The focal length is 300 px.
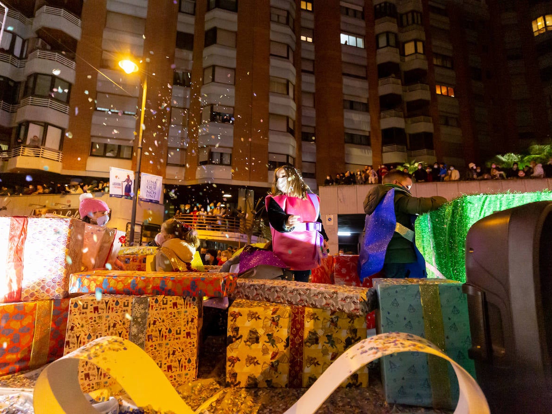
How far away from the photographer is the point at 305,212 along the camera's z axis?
2.74 m

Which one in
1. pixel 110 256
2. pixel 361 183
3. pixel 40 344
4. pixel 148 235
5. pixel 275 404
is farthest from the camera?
pixel 148 235

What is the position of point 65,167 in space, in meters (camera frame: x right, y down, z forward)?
(-12.52, -2.37, 18.27)

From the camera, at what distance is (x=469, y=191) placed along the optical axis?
13248mm

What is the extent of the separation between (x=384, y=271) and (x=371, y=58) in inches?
1041

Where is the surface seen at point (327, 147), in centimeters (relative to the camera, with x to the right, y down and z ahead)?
(392, -452, 2326)

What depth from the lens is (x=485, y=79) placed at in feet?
90.2

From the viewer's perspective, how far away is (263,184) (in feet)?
66.1

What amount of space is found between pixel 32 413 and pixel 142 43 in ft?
76.7

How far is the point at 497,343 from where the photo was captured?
0.99 metres

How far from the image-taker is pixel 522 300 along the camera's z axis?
90 centimetres

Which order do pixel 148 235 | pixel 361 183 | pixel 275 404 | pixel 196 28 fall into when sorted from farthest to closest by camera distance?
1. pixel 196 28
2. pixel 148 235
3. pixel 361 183
4. pixel 275 404

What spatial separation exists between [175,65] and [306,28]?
36.2 feet

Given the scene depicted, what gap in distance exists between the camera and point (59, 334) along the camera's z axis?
86.2 inches

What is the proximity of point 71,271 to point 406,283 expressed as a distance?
226 cm

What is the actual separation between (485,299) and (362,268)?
173 centimetres

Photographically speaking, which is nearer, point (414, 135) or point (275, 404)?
point (275, 404)

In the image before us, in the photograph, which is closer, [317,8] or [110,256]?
[110,256]

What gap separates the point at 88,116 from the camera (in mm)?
18746

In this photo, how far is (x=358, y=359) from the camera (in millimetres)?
999

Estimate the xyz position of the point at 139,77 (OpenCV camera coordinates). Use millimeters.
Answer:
(-8905, -8483, 19970)

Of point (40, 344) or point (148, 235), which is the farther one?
point (148, 235)

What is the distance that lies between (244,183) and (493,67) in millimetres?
25736
